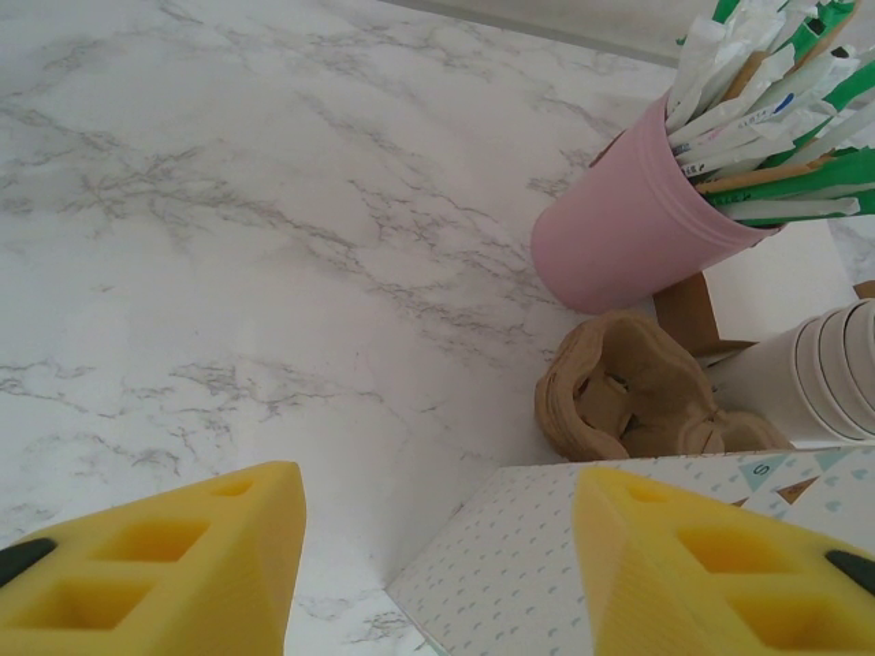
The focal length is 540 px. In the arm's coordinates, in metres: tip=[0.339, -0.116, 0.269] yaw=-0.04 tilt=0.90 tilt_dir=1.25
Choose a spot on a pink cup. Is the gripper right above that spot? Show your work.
Pink cup: at (630, 231)
Where the gripper would land: (301, 508)
Gap right in the picture ≈ 0.179 m
Gap up in the picture ≈ 0.169 m
Picture right, in the arm's axes = (cos(yaw), sin(yaw)) = (cos(-0.04), sin(-0.04)) = (0.999, -0.040)
Picture up, in the arm's axes = (-sin(yaw), cos(yaw)) = (0.040, 0.999)
Move = gap right * picture right + gap up * picture up = 0.179 * (0.999, -0.040) + 0.169 * (0.040, 0.999) = (0.186, 0.162) m
New position = tip + move = (0.339, -0.116) + (0.186, 0.162) = (0.525, 0.046) m
Length of the move = sqrt(0.186^2 + 0.162^2) = 0.247 m
Lined up (within 0.02 m)? 0.247 >= 0.02, so no
